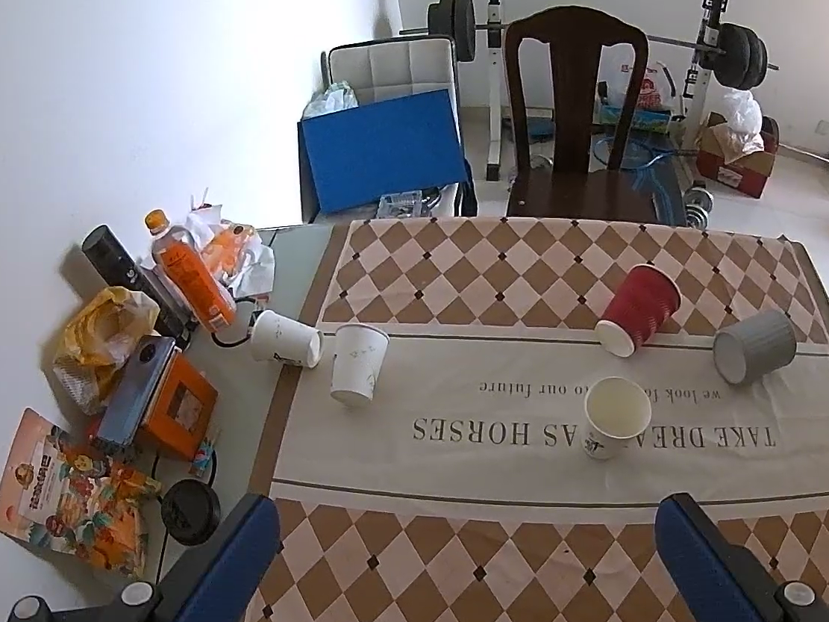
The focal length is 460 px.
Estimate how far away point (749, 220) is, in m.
1.790
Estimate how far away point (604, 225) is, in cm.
74.2
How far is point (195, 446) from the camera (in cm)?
55.9
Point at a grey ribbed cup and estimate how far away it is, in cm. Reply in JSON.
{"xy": [757, 346], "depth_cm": 50.8}
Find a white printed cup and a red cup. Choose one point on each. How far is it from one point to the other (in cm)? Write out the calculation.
White printed cup: at (616, 403), depth ≈ 47.6 cm
Red cup: at (645, 299), depth ≈ 56.3 cm
Difference in the image plane ≈ 14.6 cm
Depth difference = 56.3 - 47.6 = 8.7 cm
Distance = √(difference in the image plane² + depth difference²) = √(14.6² + 8.7²) = 17.0 cm
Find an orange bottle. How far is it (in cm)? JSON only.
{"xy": [172, 248], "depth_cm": 52.7}
